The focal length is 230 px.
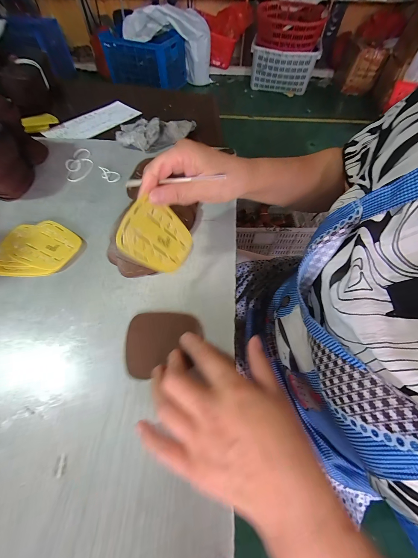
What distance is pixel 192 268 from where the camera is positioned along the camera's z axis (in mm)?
309

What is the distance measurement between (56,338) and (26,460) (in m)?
0.107

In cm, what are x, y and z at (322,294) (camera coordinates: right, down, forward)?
(12.0, 1.5, 24.1)

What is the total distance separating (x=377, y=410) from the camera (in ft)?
0.569

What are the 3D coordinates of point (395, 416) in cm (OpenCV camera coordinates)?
(13.1, 9.6, 16.4)

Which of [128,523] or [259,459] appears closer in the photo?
[259,459]

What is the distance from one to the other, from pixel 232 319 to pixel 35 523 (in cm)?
23.7

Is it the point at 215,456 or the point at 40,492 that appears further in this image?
the point at 40,492

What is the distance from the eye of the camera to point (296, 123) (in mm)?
1961

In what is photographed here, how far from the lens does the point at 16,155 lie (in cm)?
35.2

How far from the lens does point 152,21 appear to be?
1.620 metres

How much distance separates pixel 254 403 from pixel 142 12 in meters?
2.573

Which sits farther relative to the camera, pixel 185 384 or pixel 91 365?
pixel 91 365

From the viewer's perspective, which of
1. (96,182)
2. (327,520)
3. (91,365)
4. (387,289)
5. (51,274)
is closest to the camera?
(327,520)

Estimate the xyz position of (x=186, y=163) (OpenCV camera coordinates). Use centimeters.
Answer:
(-2.4, -12.1, 23.0)

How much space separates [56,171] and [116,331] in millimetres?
338

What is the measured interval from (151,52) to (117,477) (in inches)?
103.21

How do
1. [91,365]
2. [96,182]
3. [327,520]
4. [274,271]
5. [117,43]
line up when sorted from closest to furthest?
1. [327,520]
2. [91,365]
3. [96,182]
4. [274,271]
5. [117,43]

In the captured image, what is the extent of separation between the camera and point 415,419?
154mm

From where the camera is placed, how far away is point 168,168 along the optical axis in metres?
0.232

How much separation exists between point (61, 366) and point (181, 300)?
0.145 m

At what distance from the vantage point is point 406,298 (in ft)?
0.567

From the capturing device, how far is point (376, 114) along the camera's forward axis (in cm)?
195.7
